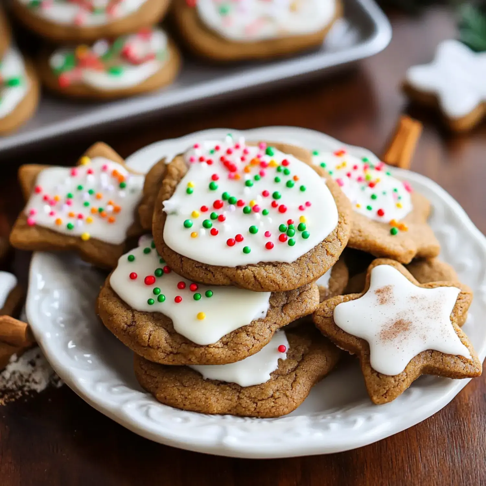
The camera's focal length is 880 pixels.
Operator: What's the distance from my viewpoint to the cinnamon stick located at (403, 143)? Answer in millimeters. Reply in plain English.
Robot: Looking through the camera, the cinnamon stick located at (403, 143) is about 395 mm away.
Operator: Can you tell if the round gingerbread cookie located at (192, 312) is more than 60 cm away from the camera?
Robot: No
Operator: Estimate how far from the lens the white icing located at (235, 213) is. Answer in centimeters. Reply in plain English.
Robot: From the lens, the white icing located at (235, 213) is about 31.5 cm away.
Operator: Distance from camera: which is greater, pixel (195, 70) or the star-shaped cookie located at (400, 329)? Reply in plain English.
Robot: Out of pixel (195, 70) and the star-shaped cookie located at (400, 329), the one further from the camera is pixel (195, 70).
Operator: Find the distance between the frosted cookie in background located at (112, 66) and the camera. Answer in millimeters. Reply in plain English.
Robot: The depth of the frosted cookie in background located at (112, 66) is 418 mm.
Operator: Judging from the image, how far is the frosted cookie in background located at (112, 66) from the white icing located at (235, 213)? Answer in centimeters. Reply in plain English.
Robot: As the crow flies, the frosted cookie in background located at (112, 66) to the white icing located at (235, 213) is 13.9 cm.
